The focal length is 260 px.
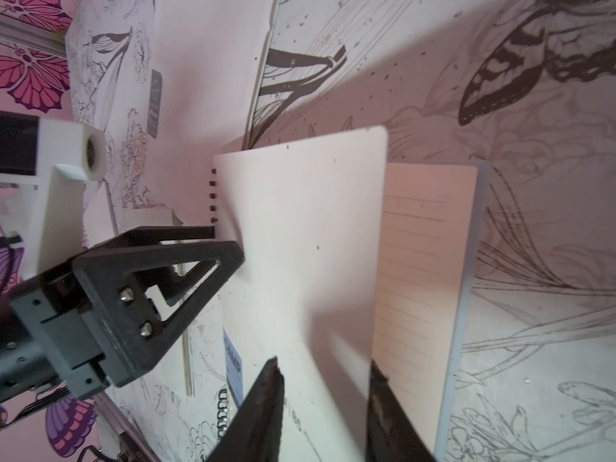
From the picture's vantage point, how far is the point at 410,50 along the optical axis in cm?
13.0

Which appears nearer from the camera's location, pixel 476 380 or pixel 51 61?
pixel 476 380

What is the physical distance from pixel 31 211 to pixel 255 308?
0.130 meters

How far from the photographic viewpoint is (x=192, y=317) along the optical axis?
16.1 cm

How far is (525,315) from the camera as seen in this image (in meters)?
0.111

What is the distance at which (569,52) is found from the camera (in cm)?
9.4

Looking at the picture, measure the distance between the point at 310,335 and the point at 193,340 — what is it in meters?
0.253

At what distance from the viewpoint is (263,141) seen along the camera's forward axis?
0.672ft

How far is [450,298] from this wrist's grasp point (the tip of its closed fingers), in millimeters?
77

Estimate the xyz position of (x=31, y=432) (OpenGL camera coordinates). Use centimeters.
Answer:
(-57.7, -39.3, -57.2)

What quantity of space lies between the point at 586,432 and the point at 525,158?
0.107m

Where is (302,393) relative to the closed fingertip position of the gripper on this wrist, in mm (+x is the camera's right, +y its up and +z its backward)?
(-7, -20, -25)

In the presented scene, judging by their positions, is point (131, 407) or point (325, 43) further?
point (131, 407)

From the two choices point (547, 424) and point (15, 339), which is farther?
point (15, 339)

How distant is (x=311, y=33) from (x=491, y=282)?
0.173m

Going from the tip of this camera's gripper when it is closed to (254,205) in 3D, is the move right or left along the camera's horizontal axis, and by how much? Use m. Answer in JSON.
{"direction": "left", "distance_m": 0.035}

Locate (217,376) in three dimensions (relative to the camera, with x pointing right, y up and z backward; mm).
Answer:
(-95, -143, -281)

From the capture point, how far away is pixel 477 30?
0.367 ft

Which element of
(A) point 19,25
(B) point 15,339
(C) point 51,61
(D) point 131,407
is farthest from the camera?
(C) point 51,61

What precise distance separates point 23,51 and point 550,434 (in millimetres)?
931

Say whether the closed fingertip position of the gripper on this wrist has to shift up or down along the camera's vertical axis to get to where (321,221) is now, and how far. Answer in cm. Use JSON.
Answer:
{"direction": "up", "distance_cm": 5.3}

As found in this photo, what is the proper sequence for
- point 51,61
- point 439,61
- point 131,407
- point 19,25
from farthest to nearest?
point 51,61
point 19,25
point 131,407
point 439,61

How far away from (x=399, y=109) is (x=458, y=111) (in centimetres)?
2.9

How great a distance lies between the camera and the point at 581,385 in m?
0.102

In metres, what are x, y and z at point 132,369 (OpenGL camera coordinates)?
(-0.093, -0.069, -0.143)

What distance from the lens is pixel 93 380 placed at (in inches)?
5.58

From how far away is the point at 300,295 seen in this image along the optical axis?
116mm
